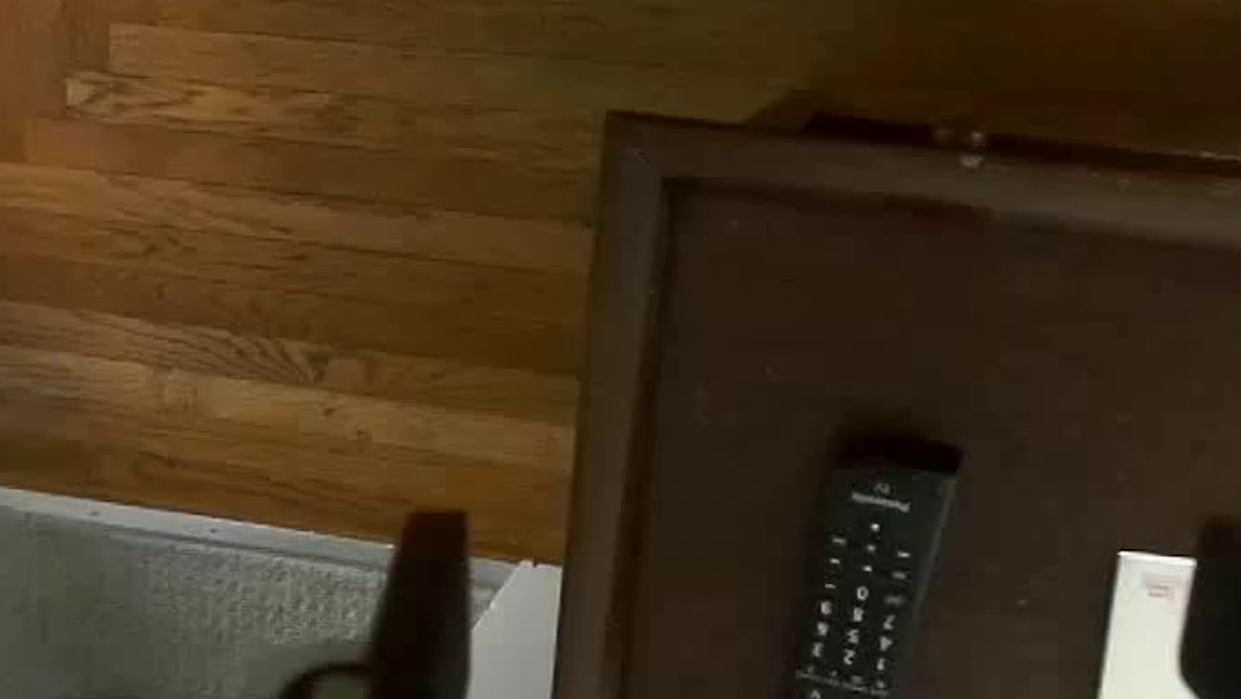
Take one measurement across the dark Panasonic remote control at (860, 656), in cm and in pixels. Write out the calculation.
Physical span ≈ 4.8 cm
Edge pixels: (797, 642), (896, 665)
Span in the image = √((896 - 797)² + (665 - 642)²) = 102 px
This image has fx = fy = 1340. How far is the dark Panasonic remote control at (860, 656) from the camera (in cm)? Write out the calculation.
Distance from the camera = focal length · physical span / span in the image = 1340 · 4.8 / 102 = 63.1 cm
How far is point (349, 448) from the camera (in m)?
1.473
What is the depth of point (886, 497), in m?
0.609
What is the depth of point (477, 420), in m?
1.422
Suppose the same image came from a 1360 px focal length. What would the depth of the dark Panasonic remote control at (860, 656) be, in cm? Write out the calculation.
Distance from the camera = focal length · physical span / span in the image = 1360 · 4.8 / 102 = 64.0 cm
